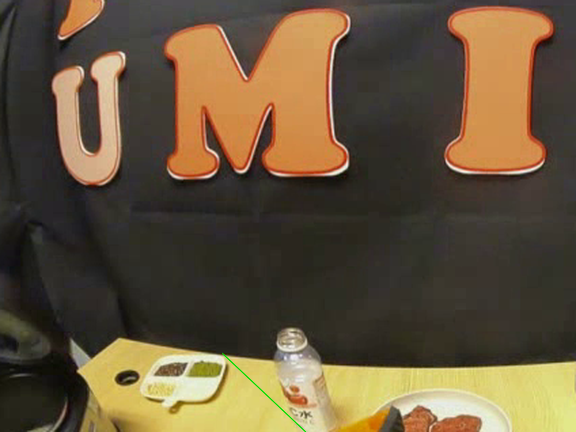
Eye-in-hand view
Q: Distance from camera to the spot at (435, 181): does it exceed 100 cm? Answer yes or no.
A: no
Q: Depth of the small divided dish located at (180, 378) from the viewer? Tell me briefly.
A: Close to 77.0 cm.
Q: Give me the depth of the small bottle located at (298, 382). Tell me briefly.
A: 53.5 cm or so.
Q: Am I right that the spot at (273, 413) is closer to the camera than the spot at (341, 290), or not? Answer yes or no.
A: yes
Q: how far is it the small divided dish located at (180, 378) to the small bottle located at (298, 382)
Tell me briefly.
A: ~34.3 cm
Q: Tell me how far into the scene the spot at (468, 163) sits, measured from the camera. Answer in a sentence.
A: The depth is 64.1 cm.
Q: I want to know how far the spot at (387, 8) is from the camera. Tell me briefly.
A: Close to 63.3 cm.
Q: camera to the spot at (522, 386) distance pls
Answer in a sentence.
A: I'd estimate 57.5 cm.
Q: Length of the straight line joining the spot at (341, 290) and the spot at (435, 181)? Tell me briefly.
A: Close to 27.8 cm.
